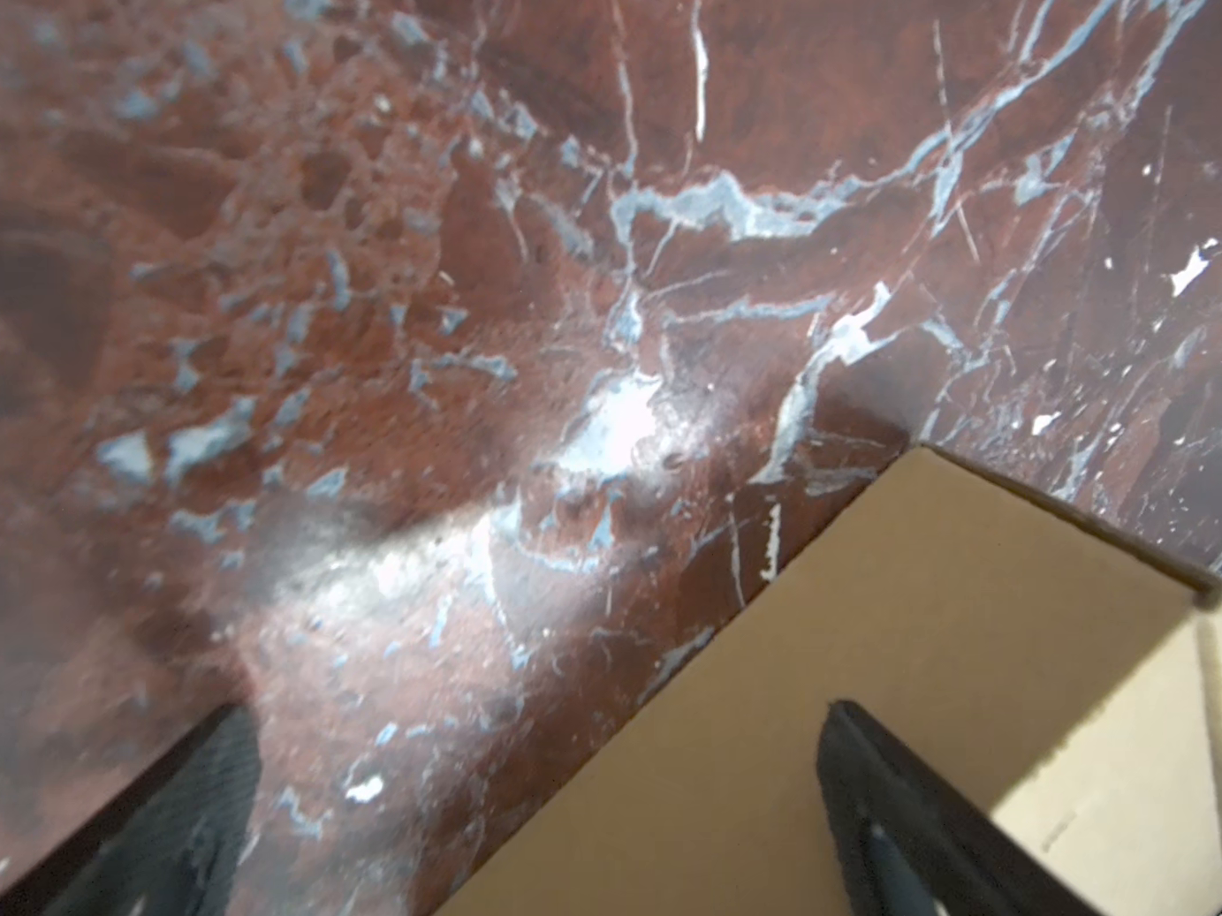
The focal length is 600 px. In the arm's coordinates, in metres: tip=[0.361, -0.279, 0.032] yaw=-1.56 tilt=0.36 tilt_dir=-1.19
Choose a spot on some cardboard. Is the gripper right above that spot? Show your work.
Cardboard: pixel (1028, 641)
Spot straight below the gripper: (498, 654)
Offset right in the picture ≈ 0.074 m
Offset up in the picture ≈ 0.014 m
Picture right, in the arm's axes = (cos(yaw), sin(yaw)) = (cos(-1.56), sin(-1.56)) = (0.011, -1.000)
Picture up, in the arm's axes = (-sin(yaw), cos(yaw)) = (1.000, 0.011)
Move = offset right * picture right + offset up * picture up = 0.074 * (0.011, -1.000) + 0.014 * (1.000, 0.011) = (0.015, -0.074) m
Target = tip + move = (0.361, -0.279) + (0.015, -0.074) = (0.376, -0.353) m
Length of the move = sqrt(0.015^2 + (-0.074)^2) = 0.076 m
Lined up (within 0.02 m)? 0.076 >= 0.02, so no
